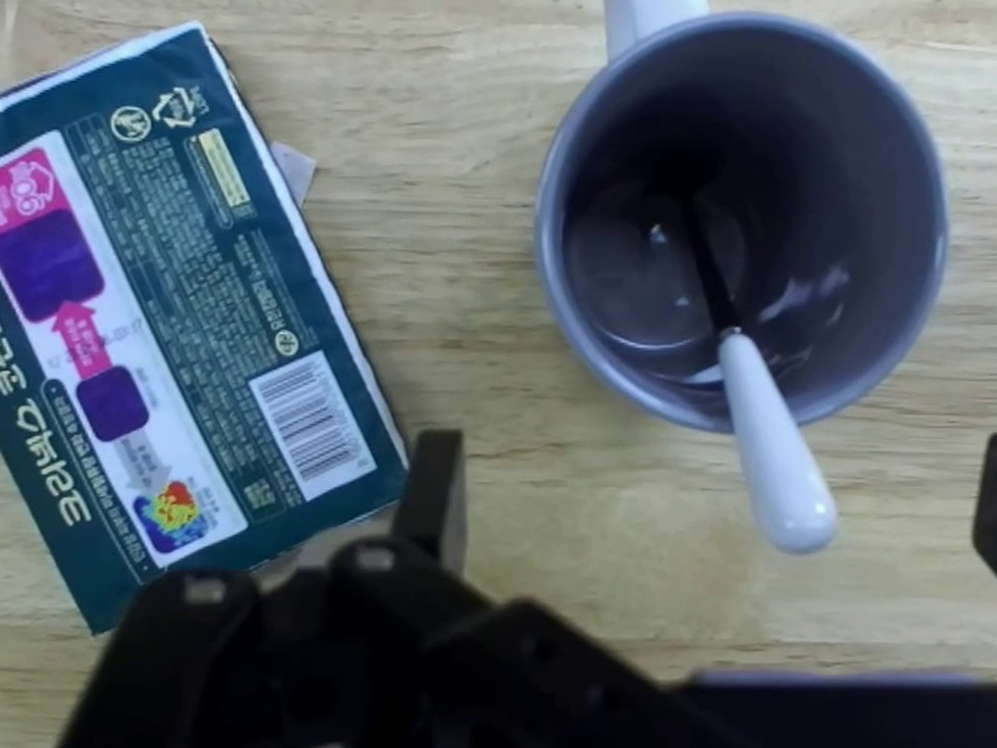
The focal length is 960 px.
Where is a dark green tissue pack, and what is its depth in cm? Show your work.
Location: (88, 204)
Edge pixels: (30, 84), (254, 566)
Size in the image = √((254 − 30)² + (566 − 84)²) = 532 px
Physical size ≈ 15.9 cm
Distance from the camera = focal length × physical size ÷ size in the image = 960 × 15.9 ÷ 532 = 28.7 cm
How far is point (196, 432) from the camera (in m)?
0.285
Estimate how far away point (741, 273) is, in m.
0.310
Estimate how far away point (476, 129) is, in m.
0.315
